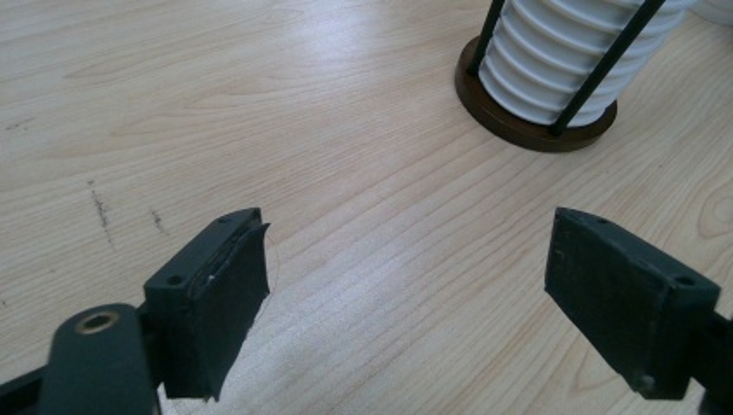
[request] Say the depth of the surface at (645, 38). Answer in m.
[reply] 0.177 metres.
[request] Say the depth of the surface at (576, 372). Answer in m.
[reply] 0.164 metres.
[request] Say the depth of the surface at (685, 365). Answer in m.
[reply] 0.066 metres.
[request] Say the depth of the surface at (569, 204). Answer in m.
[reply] 0.211 metres.
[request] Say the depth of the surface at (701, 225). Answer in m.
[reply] 0.215 metres.
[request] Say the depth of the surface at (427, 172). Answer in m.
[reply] 0.211 metres.
